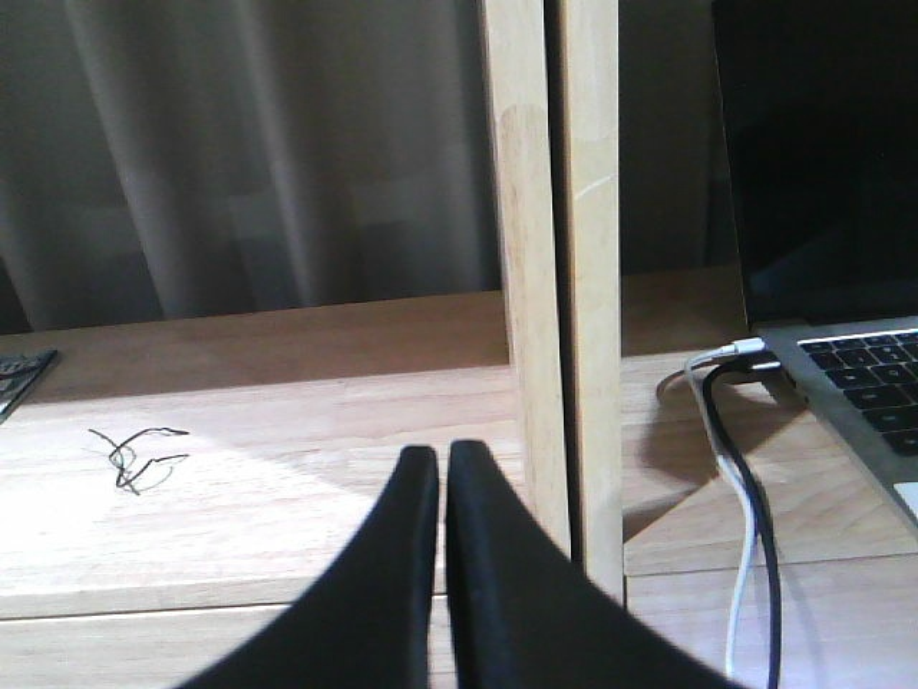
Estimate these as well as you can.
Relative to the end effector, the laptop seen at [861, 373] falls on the right.
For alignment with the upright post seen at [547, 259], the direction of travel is right.
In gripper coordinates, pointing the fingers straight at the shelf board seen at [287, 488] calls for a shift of 0.081 meters left and 0.158 meters down.
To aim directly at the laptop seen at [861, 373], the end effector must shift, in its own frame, down.
